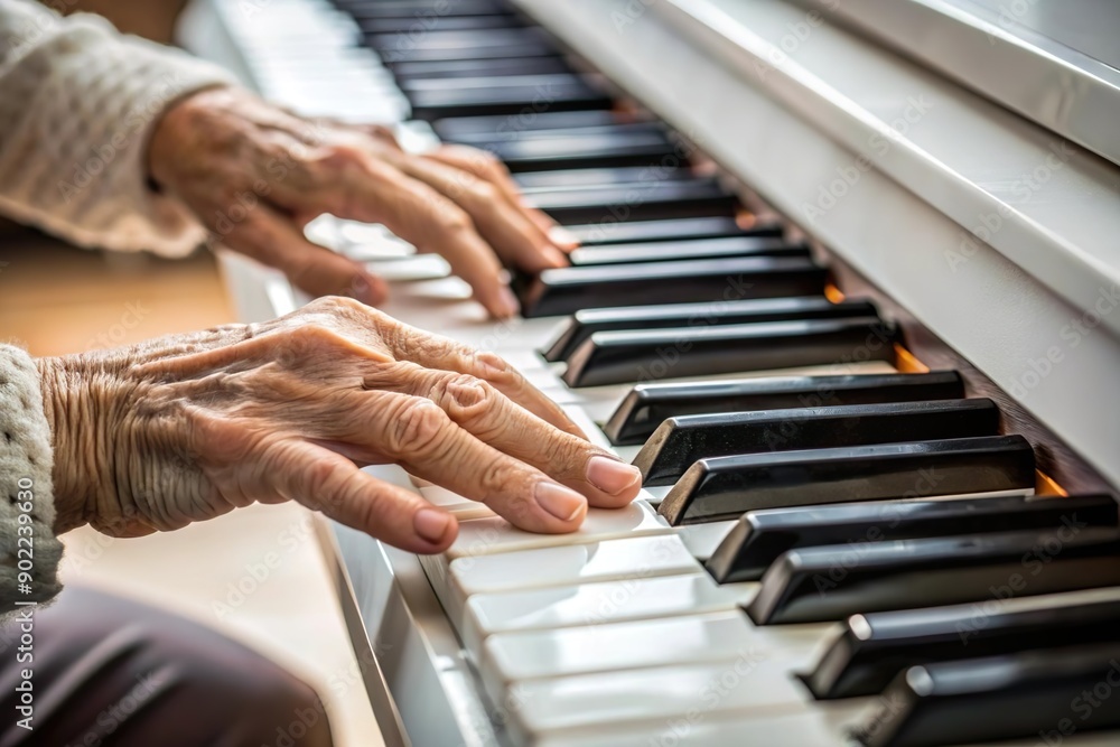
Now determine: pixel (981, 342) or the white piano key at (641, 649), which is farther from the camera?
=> pixel (981, 342)
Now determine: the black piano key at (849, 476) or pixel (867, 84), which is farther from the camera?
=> pixel (867, 84)
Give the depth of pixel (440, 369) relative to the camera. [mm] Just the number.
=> 429
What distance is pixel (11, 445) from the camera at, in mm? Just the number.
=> 396
